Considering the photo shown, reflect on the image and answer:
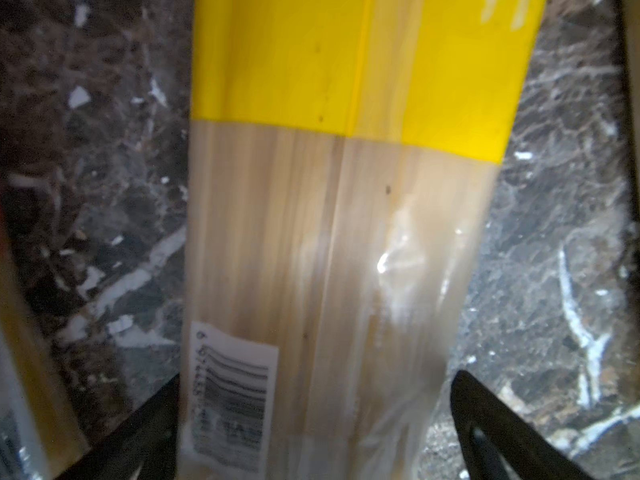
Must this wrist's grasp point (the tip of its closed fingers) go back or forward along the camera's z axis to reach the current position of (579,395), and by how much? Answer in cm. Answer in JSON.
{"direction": "forward", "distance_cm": 1.8}

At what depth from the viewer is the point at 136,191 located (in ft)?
0.27

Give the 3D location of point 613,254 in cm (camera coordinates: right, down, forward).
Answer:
(11.1, 0.5, 10.1)

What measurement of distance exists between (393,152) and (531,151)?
6.3 cm

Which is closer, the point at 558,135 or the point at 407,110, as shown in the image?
the point at 407,110

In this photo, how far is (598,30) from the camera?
3.27 inches

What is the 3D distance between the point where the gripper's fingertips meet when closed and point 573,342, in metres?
0.10

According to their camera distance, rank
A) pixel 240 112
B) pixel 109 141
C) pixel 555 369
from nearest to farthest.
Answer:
1. pixel 240 112
2. pixel 109 141
3. pixel 555 369

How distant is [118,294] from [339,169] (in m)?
0.08

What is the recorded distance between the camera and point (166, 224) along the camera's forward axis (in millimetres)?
84

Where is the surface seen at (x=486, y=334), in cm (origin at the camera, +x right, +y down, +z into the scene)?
(6.4, 3.4, 10.4)

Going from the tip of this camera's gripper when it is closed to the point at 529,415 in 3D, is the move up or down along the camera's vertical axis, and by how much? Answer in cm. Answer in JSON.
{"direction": "down", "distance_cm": 2.1}

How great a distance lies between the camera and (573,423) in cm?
11.8

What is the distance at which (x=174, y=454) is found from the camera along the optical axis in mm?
82

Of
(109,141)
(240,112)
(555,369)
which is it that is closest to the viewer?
(240,112)

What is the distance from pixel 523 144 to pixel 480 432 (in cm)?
8.8

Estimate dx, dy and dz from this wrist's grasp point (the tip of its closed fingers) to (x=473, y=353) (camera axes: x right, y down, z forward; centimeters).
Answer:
(5.9, -0.7, 0.9)

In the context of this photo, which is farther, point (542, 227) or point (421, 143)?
point (542, 227)

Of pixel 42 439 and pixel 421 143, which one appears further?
pixel 42 439

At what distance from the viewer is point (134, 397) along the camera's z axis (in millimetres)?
96

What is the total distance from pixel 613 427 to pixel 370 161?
163mm

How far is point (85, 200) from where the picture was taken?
81 mm

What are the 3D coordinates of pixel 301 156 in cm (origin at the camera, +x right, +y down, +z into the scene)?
(-0.4, -1.7, 5.7)

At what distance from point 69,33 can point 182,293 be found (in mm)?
75

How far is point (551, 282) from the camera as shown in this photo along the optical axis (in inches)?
4.00

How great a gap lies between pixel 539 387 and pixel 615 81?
108mm

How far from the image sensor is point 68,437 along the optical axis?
0.295 ft
